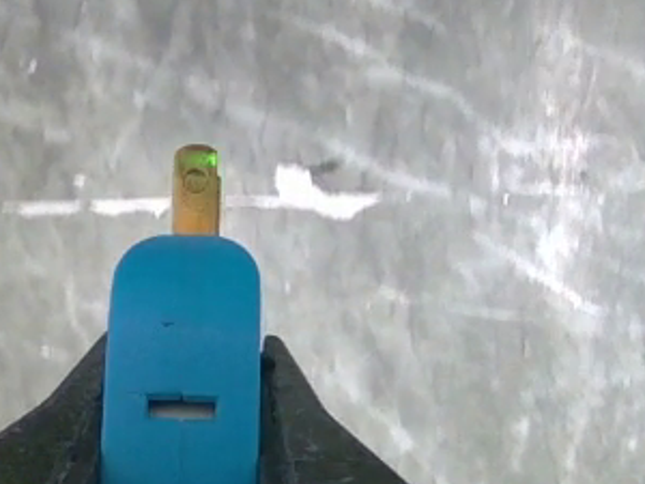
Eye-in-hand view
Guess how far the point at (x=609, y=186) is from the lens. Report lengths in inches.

Approximately 11.4 in.

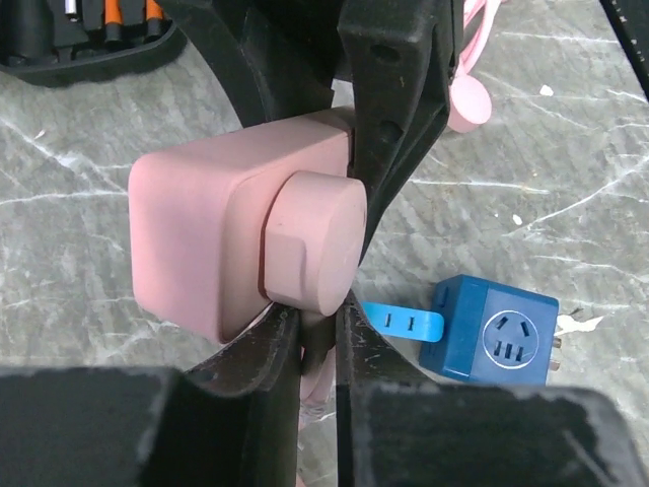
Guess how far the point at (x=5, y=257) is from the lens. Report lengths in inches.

Approximately 12.4 in.

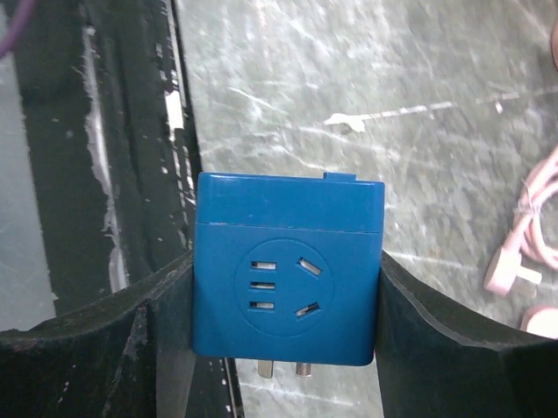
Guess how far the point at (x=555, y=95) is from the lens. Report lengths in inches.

Approximately 12.4 in.

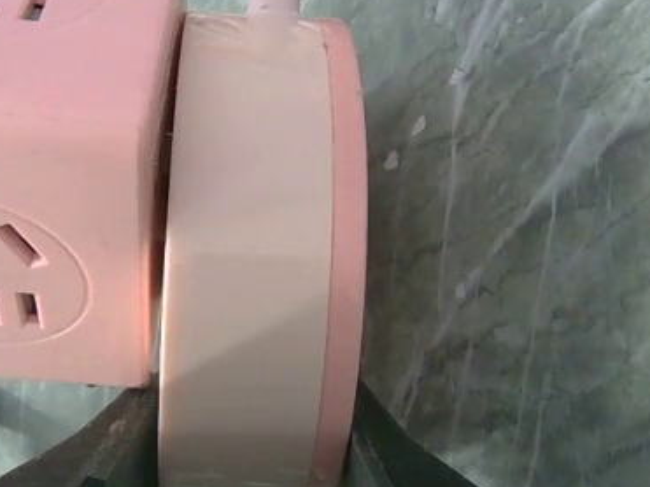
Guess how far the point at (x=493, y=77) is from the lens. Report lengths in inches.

Approximately 5.8 in.

